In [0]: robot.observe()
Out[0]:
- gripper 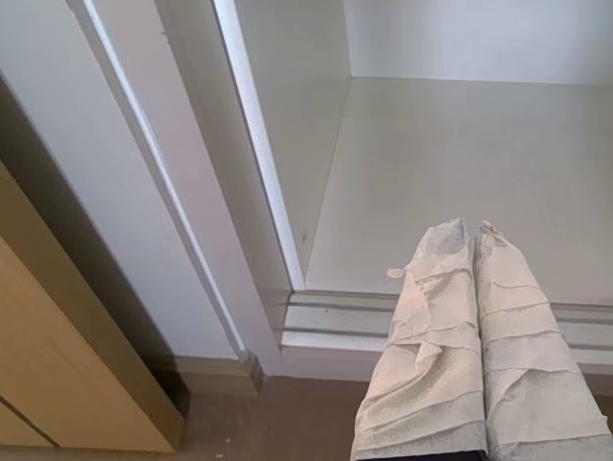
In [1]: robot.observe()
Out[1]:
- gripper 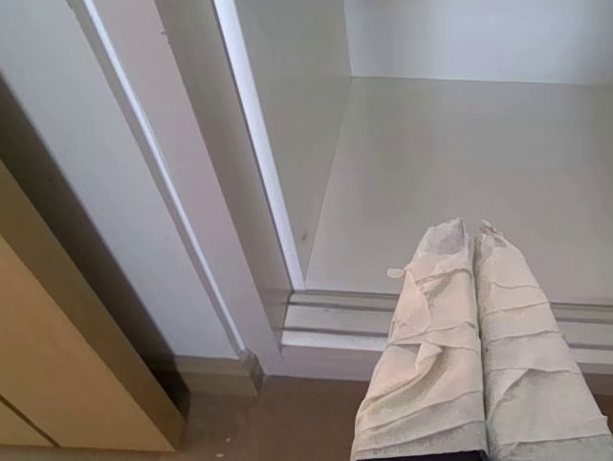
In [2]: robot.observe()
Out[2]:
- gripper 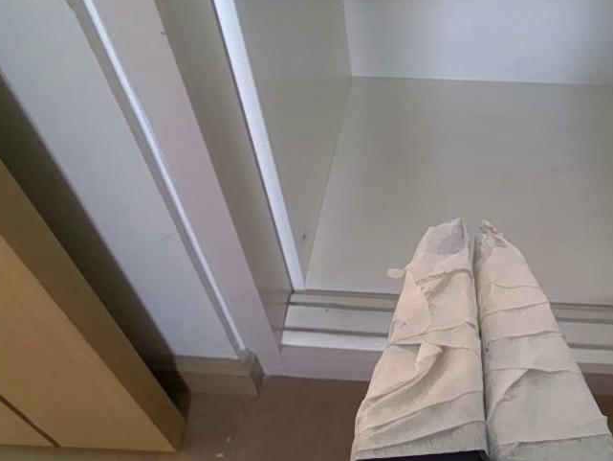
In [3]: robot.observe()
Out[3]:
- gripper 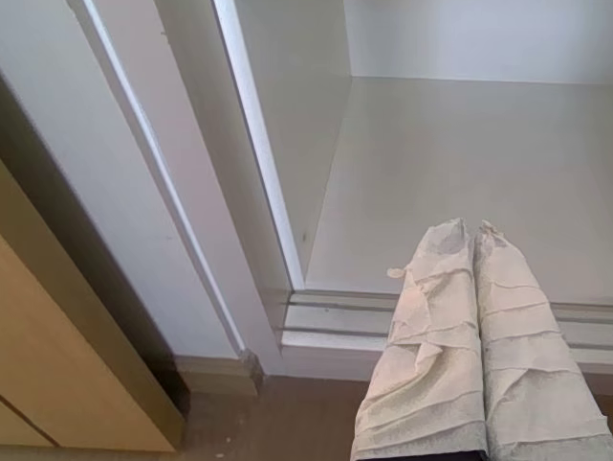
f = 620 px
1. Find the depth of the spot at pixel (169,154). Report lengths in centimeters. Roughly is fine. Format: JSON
{"result_cm": 56}
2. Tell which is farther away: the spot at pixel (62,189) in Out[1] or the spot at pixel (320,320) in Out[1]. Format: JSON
{"result": "spot at pixel (320,320) in Out[1]"}
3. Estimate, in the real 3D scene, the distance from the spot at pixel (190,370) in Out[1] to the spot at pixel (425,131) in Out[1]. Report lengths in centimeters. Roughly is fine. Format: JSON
{"result_cm": 55}
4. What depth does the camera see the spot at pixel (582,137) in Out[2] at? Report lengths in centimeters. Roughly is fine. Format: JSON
{"result_cm": 101}
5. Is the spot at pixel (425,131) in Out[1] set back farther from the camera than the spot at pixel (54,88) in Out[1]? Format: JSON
{"result": true}
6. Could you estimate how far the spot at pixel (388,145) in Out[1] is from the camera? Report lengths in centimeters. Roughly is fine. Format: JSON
{"result_cm": 105}
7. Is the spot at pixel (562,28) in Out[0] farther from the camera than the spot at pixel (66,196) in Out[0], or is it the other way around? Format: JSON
{"result": "spot at pixel (562,28) in Out[0]"}
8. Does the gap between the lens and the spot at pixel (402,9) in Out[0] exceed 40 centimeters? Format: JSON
{"result": true}
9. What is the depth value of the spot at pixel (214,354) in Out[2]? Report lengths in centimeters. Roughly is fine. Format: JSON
{"result_cm": 81}
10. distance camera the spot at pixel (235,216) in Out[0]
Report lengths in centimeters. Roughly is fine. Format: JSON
{"result_cm": 63}
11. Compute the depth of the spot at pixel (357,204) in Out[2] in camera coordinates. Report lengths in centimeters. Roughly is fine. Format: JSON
{"result_cm": 97}
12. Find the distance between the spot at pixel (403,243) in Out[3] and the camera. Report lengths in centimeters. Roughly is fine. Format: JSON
{"result_cm": 90}
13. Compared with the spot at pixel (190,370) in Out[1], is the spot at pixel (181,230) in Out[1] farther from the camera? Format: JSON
{"result": false}
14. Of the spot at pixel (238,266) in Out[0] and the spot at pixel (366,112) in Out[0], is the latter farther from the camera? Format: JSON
{"result": true}
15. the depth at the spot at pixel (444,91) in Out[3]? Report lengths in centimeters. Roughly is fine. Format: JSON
{"result_cm": 114}
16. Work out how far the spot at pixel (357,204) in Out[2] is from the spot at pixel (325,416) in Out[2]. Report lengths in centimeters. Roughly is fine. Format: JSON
{"result_cm": 33}
